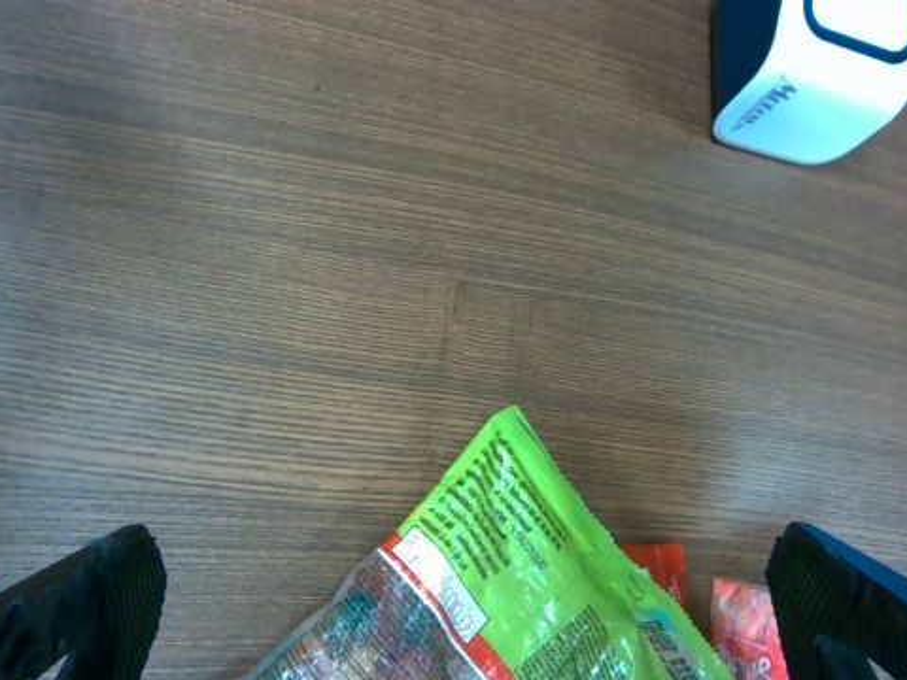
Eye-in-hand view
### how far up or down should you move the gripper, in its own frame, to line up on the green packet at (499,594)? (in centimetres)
11.1cm down

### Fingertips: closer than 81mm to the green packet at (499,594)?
No

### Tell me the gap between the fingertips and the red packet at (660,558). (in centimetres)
20.5cm

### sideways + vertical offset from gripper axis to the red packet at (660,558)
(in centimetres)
8.5cm right, 13.3cm down

